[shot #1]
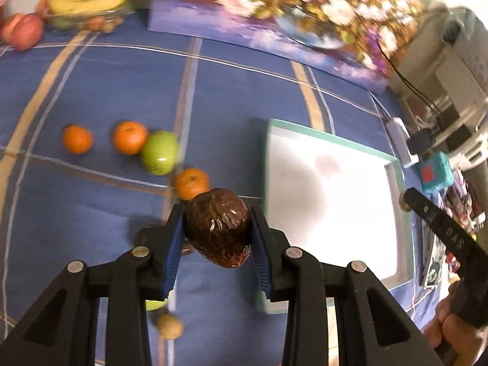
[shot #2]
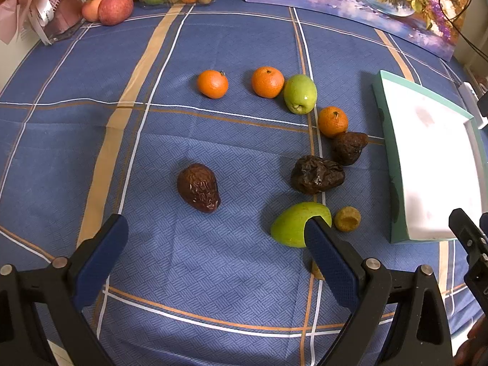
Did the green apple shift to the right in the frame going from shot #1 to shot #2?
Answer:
yes
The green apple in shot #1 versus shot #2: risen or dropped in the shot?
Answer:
dropped
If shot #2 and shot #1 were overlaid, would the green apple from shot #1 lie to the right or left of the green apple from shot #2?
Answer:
left
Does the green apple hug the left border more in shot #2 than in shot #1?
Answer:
no
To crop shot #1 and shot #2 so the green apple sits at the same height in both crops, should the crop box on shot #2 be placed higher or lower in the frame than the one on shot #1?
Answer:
higher
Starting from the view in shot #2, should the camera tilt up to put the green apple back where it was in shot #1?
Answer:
yes
